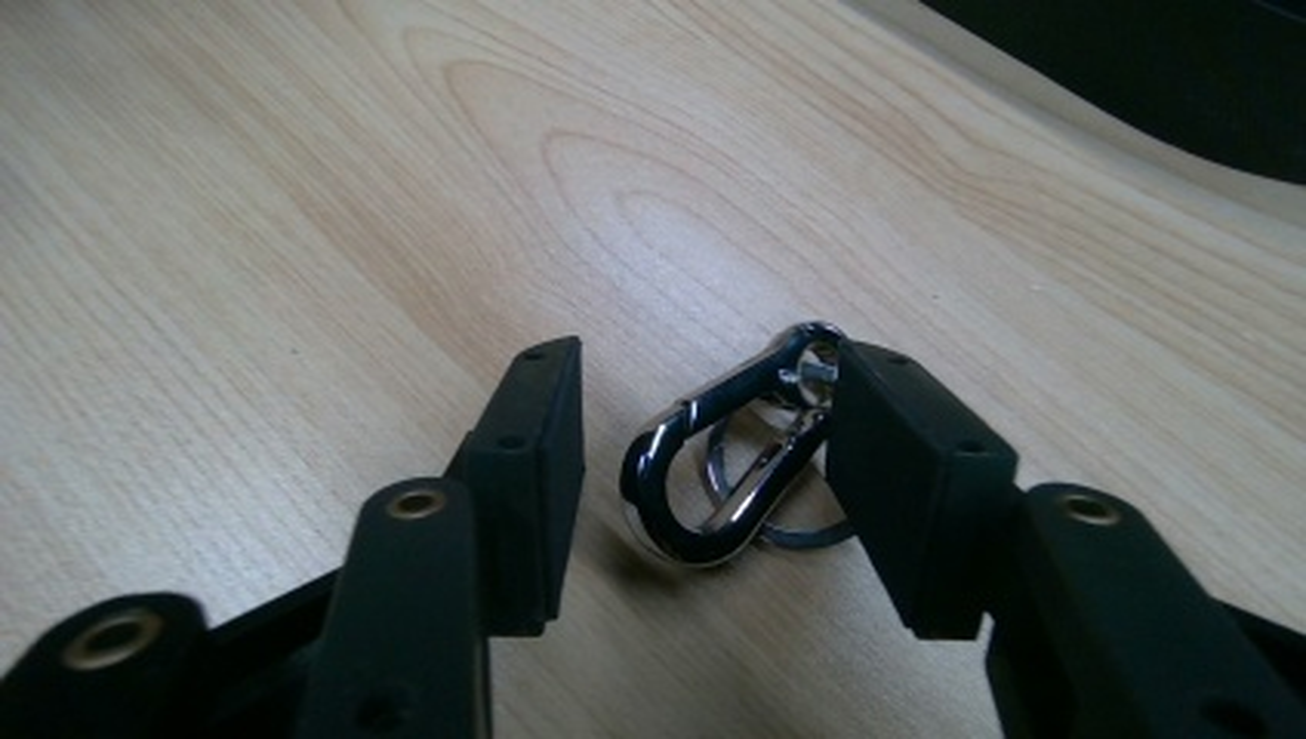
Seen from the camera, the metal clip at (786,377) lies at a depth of 9.3 cm.
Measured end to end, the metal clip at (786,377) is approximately 3.9 cm.
